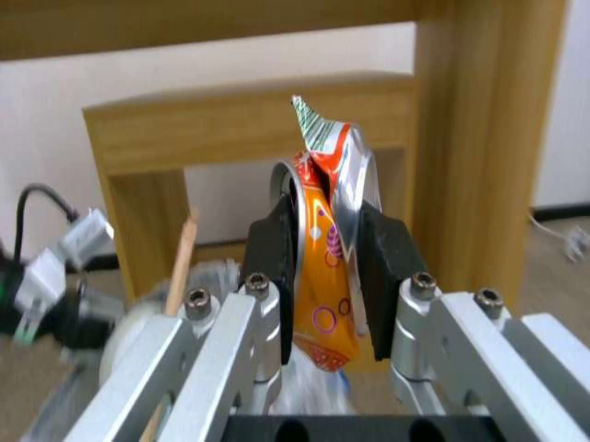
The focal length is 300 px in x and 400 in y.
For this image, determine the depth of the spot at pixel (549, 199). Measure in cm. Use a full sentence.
The z-distance from the camera to the spot at pixel (549, 199) is 117.5 centimeters.
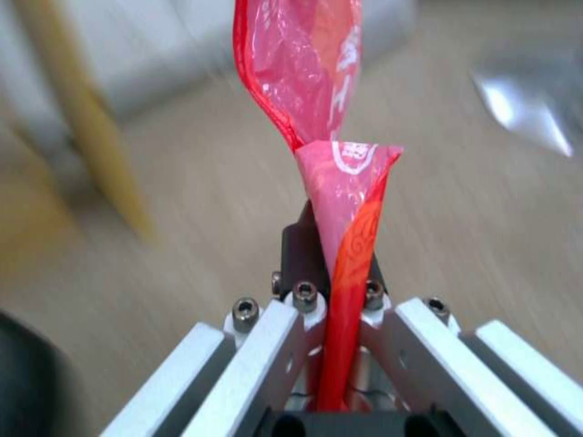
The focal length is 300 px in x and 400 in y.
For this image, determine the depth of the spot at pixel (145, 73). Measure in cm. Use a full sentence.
The z-distance from the camera to the spot at pixel (145, 73) is 116.7 centimeters.
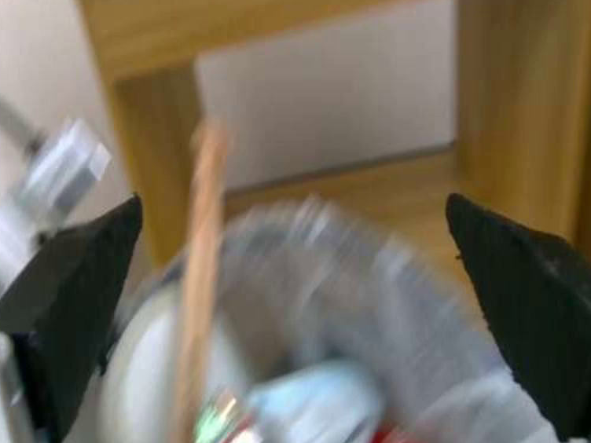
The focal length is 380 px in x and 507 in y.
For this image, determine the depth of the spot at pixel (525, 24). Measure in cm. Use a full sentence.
The z-distance from the camera to the spot at pixel (525, 24) is 54.1 centimeters.
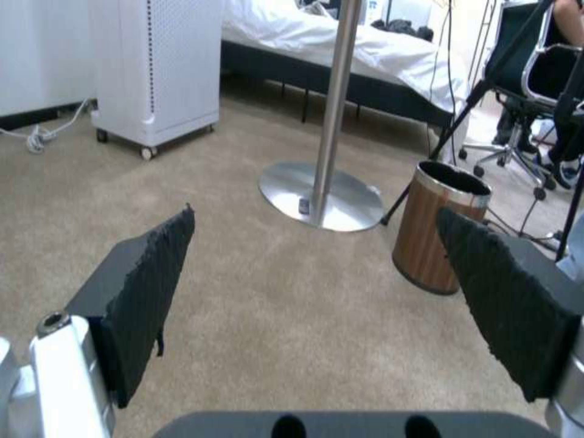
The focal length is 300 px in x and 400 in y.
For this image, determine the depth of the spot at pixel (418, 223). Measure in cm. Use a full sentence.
The z-distance from the camera to the spot at pixel (418, 223) is 84.5 centimeters.
